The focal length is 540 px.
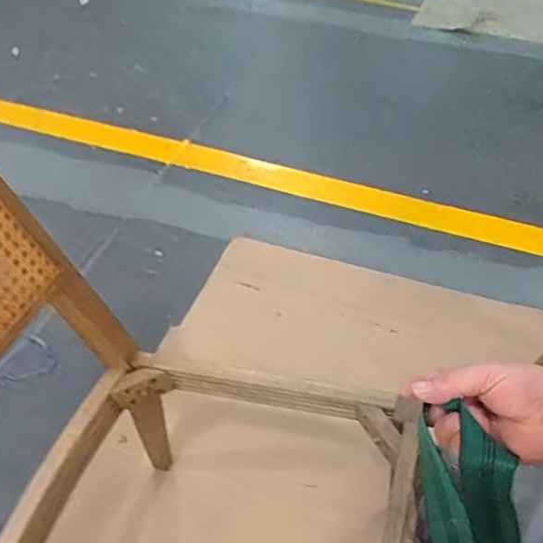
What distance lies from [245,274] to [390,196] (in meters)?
0.513

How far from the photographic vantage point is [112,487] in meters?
1.112

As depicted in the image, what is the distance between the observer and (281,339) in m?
1.373

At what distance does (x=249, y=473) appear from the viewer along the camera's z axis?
109.8 cm

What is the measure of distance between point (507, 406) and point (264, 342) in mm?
1012

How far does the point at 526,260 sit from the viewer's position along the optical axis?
1421mm

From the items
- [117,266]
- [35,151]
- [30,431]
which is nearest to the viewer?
[30,431]

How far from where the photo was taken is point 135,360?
800 millimetres

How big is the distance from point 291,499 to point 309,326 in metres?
0.450

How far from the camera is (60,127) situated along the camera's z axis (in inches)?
77.73

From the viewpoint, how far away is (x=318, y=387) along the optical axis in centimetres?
73.7

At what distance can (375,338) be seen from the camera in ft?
4.341

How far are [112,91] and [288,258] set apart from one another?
107.0 cm

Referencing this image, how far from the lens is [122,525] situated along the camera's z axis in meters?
1.068

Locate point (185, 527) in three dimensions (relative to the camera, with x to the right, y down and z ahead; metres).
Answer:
(-0.171, 0.512, 1.054)

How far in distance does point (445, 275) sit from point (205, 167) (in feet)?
2.728

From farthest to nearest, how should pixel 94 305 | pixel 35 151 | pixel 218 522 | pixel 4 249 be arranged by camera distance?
pixel 35 151 → pixel 218 522 → pixel 94 305 → pixel 4 249

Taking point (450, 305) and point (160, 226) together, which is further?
point (160, 226)

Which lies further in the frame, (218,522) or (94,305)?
(218,522)

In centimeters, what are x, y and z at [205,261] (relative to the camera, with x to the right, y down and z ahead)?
(-17.9, -1.7, 161.7)

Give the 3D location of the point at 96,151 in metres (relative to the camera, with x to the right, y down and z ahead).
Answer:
(-0.537, -0.362, 1.934)

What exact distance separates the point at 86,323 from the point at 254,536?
56.5 cm

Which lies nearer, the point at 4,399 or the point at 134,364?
the point at 134,364
